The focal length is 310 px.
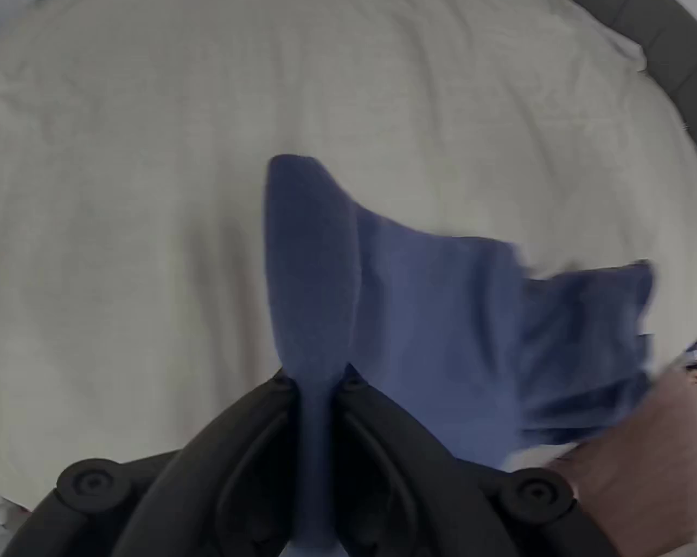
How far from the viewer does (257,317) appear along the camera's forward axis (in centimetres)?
21.2

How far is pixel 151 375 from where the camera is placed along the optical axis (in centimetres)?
18.9

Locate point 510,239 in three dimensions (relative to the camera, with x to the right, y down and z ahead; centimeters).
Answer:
(15.3, -3.3, 26.4)

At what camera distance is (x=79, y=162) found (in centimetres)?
21.2

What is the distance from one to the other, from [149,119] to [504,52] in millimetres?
507

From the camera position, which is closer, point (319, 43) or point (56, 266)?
point (56, 266)

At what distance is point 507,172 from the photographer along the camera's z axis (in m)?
0.28

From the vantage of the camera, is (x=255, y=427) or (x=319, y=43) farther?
(x=319, y=43)

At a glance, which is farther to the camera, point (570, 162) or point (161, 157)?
point (570, 162)

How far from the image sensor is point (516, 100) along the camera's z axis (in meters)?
0.32

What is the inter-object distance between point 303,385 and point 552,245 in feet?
0.96

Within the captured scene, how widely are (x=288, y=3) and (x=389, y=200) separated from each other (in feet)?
1.18

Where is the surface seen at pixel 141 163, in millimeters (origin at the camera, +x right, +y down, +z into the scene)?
(-189, -100, 223)

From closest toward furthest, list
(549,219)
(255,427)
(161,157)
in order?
(255,427), (161,157), (549,219)

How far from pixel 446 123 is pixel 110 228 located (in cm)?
34.1

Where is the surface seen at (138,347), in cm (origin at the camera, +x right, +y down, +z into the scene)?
(-15.4, 5.7, 19.1)

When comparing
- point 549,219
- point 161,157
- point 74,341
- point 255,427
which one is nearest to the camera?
point 255,427

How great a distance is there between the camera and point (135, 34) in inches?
10.57

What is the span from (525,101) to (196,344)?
1.526ft

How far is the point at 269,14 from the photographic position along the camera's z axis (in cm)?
30.4

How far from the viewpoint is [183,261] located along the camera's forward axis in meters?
0.21

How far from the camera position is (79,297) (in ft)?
0.62

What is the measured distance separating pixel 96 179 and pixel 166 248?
11.6 centimetres
